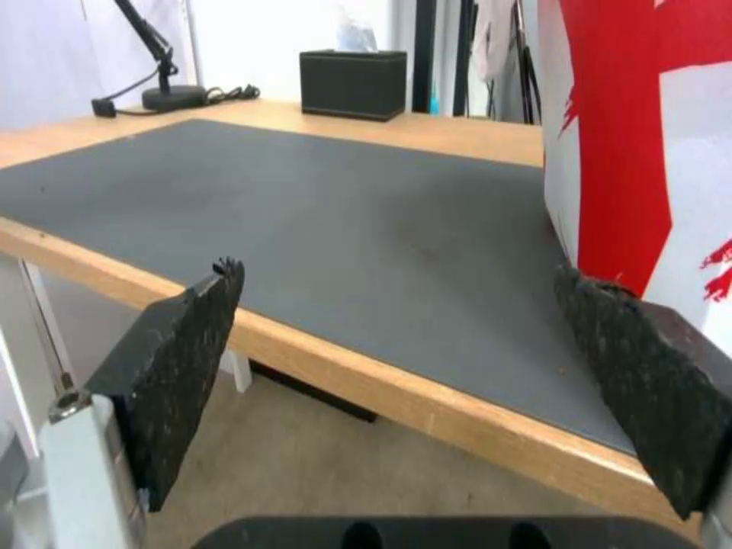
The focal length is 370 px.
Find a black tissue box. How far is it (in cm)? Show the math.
Pixel: (352, 74)
Endpoints: (300, 85), (405, 86)
Apparent size = √((405 − 300)² + (86 − 85)²) = 105 px
True size ≈ 22.7 cm
Distance from the camera = focal length × true size / apparent size = 370 × 22.7 / 105 = 80.0 cm
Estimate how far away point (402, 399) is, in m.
0.241
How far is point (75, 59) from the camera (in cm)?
106.9
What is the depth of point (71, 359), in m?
1.036
